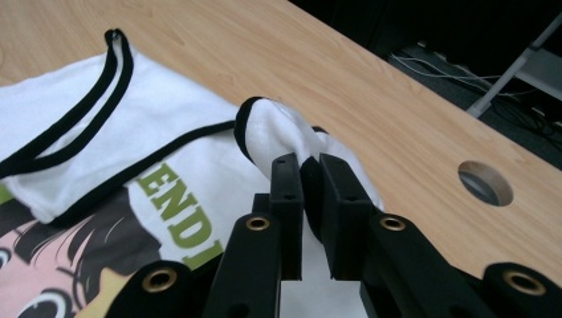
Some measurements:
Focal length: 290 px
Of the point at (210, 82) and the bunched white strap at (279, 129), the more distant from the viewpoint is the point at (210, 82).
Of the point at (167, 163) and the point at (467, 145), the more distant from the viewpoint is the point at (467, 145).
Of the point at (210, 47) and the point at (467, 229), the more distant from the viewpoint is the point at (210, 47).
The estimated depth of the point at (33, 286) from the camera is 6.1 inches.
